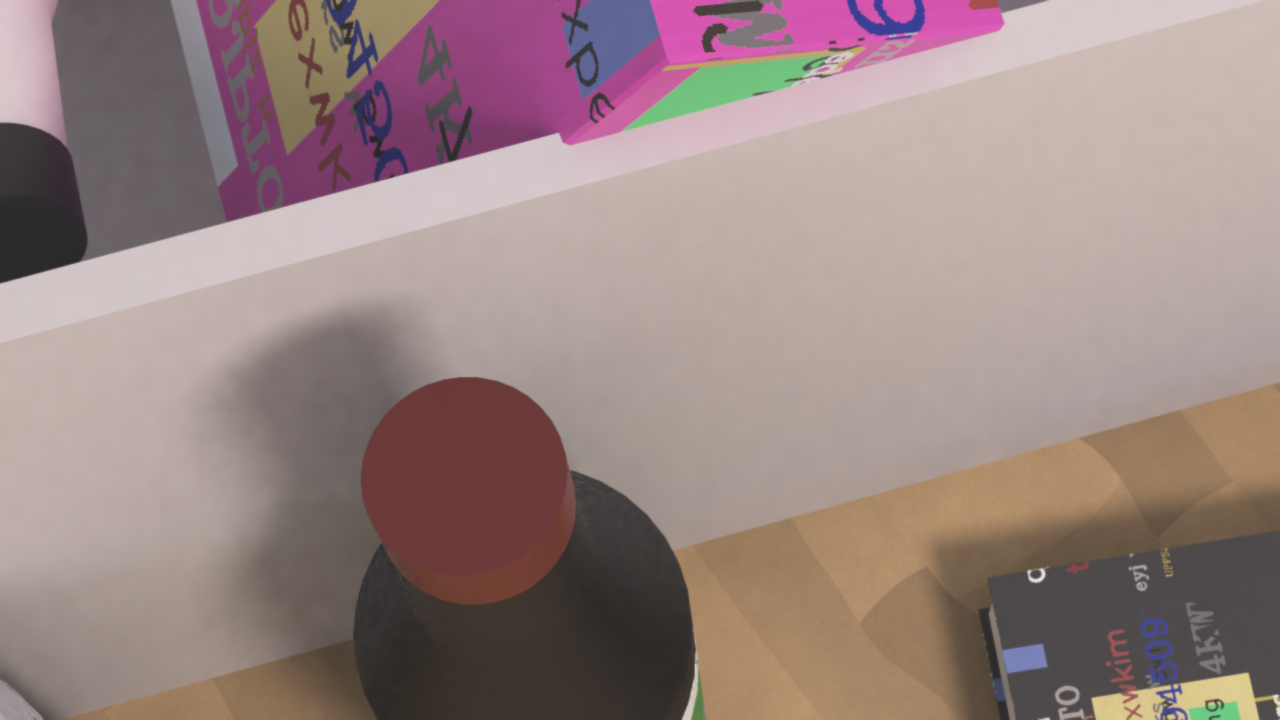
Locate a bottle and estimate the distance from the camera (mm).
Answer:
(512,574), 396 mm

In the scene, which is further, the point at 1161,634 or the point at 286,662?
the point at 286,662

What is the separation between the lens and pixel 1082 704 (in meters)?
0.583

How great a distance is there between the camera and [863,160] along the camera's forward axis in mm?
443

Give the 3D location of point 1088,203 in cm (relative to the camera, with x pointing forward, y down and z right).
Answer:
(48.9, -2.8, 8.0)

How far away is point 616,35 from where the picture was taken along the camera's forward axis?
406mm

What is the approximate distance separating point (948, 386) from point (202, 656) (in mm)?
176

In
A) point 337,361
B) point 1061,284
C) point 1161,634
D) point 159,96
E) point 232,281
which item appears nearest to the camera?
point 232,281

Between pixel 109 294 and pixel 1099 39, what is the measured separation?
0.158m

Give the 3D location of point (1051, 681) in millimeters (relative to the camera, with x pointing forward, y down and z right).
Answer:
(585, 69, 88)

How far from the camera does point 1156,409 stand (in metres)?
0.628

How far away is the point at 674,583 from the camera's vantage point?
1.568ft

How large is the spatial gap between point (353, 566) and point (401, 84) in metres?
0.140

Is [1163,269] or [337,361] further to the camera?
[1163,269]

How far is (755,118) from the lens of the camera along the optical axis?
42.4 centimetres

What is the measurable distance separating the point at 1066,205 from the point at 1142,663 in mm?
138

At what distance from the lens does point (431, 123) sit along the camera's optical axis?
46.1 cm

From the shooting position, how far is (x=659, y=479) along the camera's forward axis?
0.575 metres
